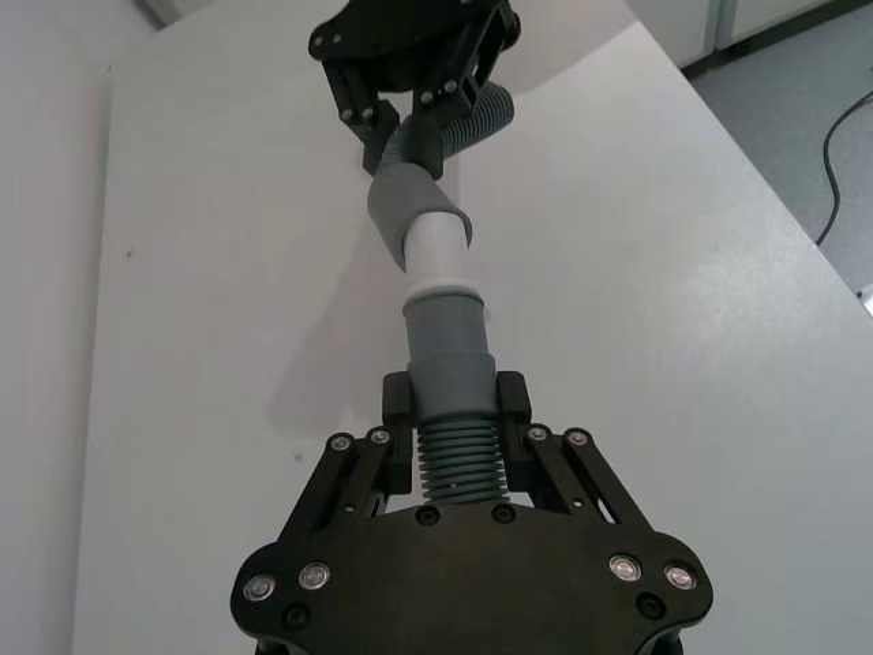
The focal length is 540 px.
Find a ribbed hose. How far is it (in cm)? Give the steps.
Position in the image: (459, 450)
Opposite edges: (420, 465), (499, 458)
Apparent size = sqrt((499 - 420)^2 + (465 - 458)^2) = 79 px
Actual size: about 2.4 cm
Depth = focal length * actual size / apparent size = 540 * 2.4 / 79 = 16.4 cm
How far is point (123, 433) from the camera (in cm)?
37.3
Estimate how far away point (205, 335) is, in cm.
40.9
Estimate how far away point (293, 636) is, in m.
0.097
